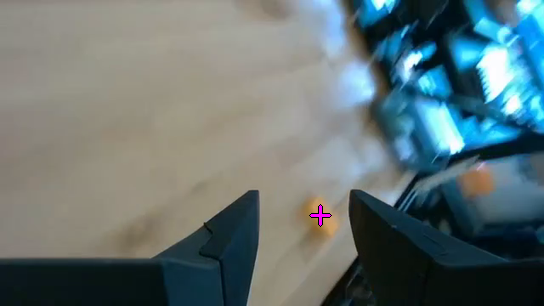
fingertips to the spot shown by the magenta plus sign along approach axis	11.4in.
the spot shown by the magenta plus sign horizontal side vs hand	Right.
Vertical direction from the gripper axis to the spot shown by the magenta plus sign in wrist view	Down.
